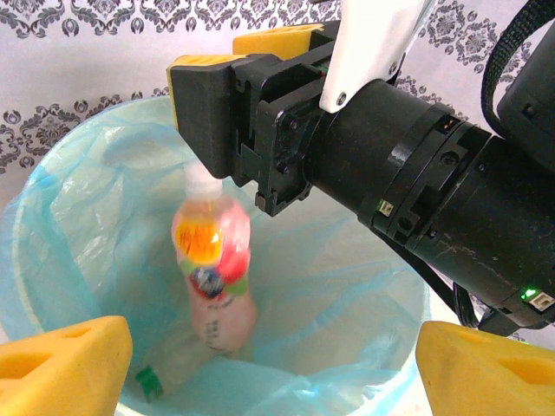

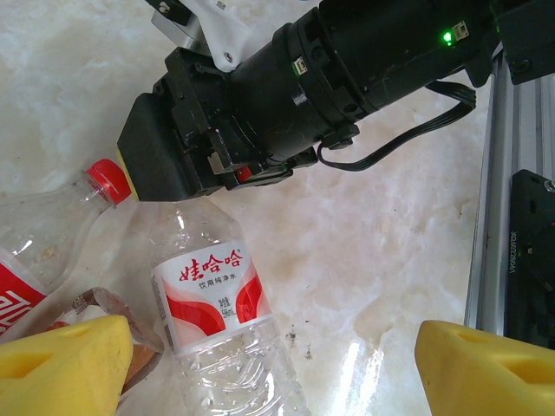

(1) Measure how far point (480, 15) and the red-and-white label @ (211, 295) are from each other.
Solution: 6.7 inches.
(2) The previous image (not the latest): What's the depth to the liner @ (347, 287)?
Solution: 11.3 inches.
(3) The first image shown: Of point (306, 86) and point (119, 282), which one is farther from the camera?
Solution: Point (119, 282).
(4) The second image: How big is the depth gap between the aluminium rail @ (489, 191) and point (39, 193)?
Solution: 3.6 inches.
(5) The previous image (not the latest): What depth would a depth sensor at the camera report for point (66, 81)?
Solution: 12.5 inches.
